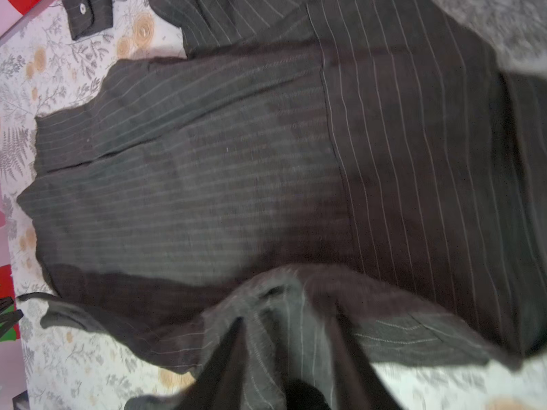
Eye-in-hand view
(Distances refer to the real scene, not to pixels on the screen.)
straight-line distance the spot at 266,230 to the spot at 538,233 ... 188mm.
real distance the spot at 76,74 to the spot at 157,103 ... 224mm.
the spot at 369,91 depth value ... 151mm.
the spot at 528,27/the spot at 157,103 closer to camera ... The spot at 528,27.
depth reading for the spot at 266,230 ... 225mm.
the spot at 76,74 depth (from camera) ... 364mm.
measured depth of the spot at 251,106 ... 203mm.
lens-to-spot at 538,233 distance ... 119mm.
